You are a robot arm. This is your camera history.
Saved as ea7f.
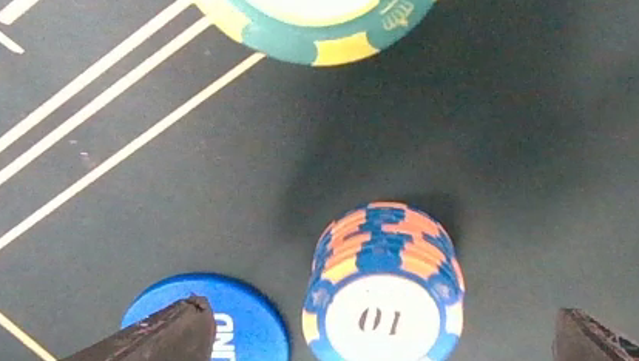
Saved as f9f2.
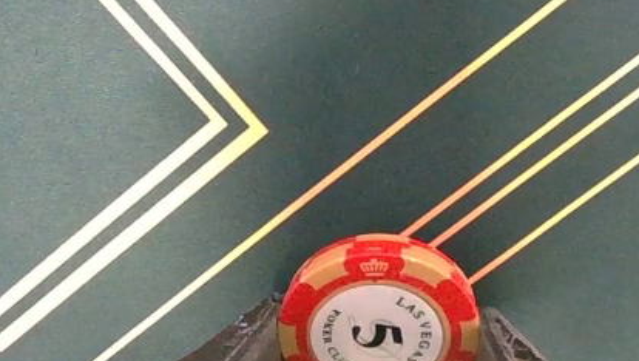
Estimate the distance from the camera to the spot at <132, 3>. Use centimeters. 12.9
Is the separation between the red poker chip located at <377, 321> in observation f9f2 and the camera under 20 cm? Yes.
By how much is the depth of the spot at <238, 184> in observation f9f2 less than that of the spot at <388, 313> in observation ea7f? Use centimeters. 2.2
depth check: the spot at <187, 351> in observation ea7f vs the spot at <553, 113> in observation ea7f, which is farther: spot at <553, 113> in observation ea7f
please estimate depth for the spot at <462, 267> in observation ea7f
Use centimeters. 18.7
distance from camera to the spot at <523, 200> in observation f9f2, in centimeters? 14.3
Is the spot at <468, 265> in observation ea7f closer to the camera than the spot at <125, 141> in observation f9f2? No.
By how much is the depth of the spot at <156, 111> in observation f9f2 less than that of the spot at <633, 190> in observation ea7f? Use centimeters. 3.7
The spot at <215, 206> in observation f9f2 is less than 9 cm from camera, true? No.
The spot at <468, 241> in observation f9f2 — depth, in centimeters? 14.6
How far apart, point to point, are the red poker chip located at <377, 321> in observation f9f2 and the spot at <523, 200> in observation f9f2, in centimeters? 4.3
